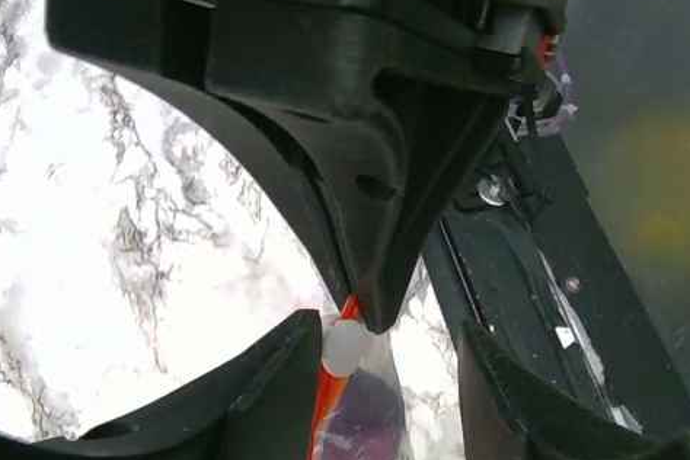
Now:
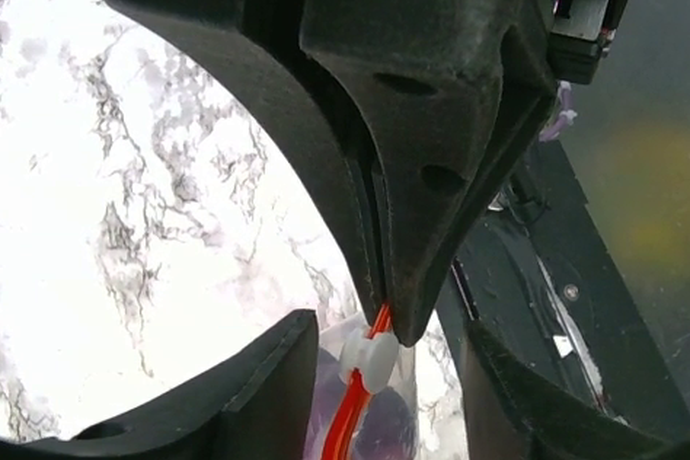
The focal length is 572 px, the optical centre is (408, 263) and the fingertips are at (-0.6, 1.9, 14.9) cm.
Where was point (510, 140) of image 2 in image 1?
[458, 144]
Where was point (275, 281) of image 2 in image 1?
[283, 279]
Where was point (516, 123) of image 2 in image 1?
[464, 127]
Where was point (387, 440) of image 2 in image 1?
[370, 425]
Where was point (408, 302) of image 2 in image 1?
[370, 293]
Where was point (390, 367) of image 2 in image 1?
[358, 351]
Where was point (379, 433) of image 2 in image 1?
[360, 418]
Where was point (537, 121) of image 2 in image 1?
[488, 125]
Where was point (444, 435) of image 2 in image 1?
[448, 426]
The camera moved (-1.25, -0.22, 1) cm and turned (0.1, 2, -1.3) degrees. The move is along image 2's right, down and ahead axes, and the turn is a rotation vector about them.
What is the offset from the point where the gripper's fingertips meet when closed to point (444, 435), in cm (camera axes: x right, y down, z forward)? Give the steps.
Same point in image 1: (448, 426)
Lens distortion: small
With the camera's turn undone = (448, 426) rotated by (-0.1, -2, 1.3) degrees = (424, 427)
Parallax in x = 424 - 444 = -20 px
Pixels from centre = 424 - 408 = 16 px
Depth = (focal length · move right - pixels from centre · move ahead) / parallax = (572 · (-1.25) - 16 · 1) / (-20) = (-715 - 16) / (-20) = -731 / (-20) = 36.5 cm
Right of the camera = (x - centre x) · depth / focal length = (444 - 408) · 36.5 / 572 = 2.3 cm
Down from the camera = (y - centre y) · depth / focal length = (435 - 263) · 36.5 / 572 = 11.0 cm
From the fingertips = (right, down, depth) - fingertips = (2.3, 11.0, 36.5) - (-0.6, 1.9, 14.9) = (2.9, 9.1, 21.6) cm
Between the fingers? no
